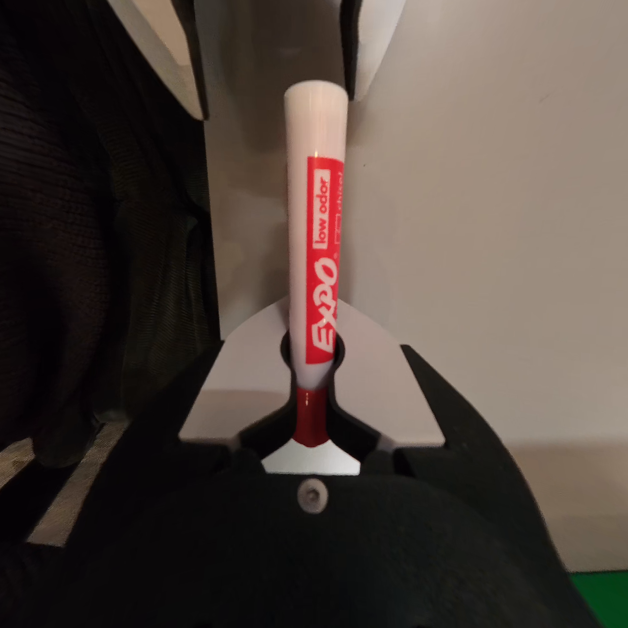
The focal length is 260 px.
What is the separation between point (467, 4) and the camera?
0.395 feet

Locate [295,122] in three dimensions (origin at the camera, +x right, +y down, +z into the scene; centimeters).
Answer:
(-0.5, -5.3, 7.3)

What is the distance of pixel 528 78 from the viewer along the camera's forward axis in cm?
12.8

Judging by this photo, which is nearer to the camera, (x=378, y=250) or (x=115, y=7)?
(x=115, y=7)

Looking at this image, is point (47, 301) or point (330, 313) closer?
point (330, 313)

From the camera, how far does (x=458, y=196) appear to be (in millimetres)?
144

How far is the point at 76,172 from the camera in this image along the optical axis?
146mm

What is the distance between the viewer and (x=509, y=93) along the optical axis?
5.13 inches

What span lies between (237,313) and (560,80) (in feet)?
0.674

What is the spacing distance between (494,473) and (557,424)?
187 millimetres

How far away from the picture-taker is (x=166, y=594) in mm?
39

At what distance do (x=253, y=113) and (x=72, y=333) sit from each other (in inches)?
7.33

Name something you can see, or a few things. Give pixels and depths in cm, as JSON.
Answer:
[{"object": "white marker", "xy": [316, 203], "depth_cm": 7.8}]

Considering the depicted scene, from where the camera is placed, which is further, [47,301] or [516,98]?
[47,301]

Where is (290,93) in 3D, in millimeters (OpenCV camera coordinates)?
(-6, -60, 72)

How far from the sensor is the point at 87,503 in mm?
52

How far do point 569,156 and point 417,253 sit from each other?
8.9 centimetres

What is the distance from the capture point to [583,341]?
16.8 centimetres
